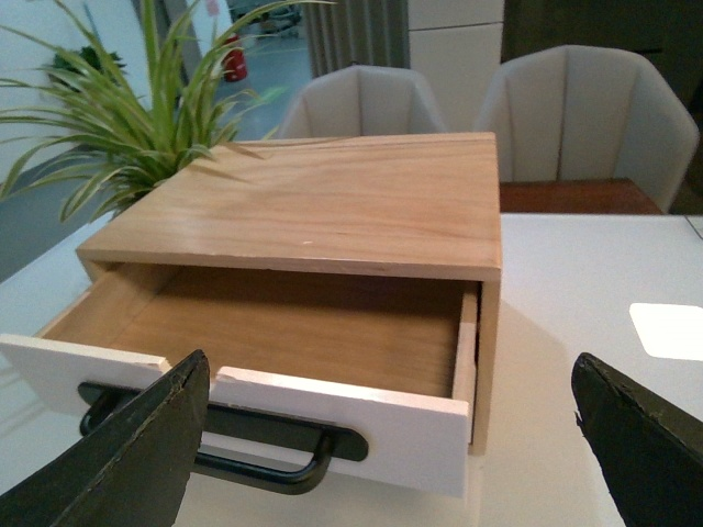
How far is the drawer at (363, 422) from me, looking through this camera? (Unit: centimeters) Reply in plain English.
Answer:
The drawer at (363, 422) lies at roughly 23cm from the camera.
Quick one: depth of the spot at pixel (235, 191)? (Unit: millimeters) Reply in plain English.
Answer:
Measured from the camera, the spot at pixel (235, 191) is 436mm away.
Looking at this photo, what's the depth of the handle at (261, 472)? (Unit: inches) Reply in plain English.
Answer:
The handle at (261, 472) appears at a camera distance of 9in.
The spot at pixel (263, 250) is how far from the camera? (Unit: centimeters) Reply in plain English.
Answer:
The spot at pixel (263, 250) is at a depth of 33cm.
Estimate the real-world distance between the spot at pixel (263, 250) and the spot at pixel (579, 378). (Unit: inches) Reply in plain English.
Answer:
The actual distance between the spot at pixel (263, 250) and the spot at pixel (579, 378) is close to 10in.
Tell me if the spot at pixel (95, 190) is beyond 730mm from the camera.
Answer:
nope
